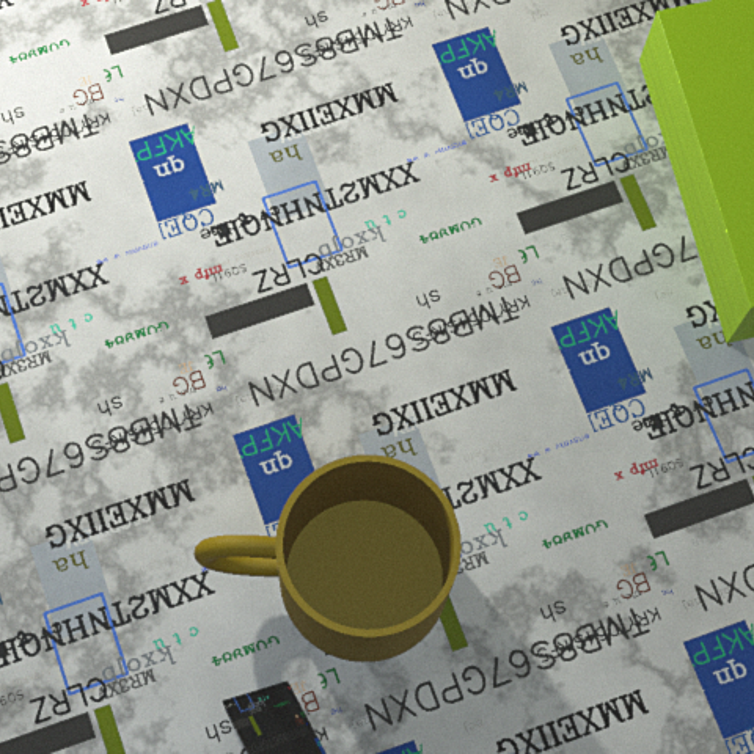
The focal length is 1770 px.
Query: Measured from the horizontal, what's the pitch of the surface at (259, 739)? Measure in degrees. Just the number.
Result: 54
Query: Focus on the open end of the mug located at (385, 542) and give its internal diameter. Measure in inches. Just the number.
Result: 3
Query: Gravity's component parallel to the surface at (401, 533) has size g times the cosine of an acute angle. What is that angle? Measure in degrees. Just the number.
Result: 90
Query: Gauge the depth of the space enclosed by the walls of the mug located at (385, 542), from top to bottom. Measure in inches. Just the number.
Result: 3
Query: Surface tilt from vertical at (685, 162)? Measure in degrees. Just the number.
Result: 0
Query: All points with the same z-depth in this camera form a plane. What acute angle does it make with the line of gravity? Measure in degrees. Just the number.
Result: 72
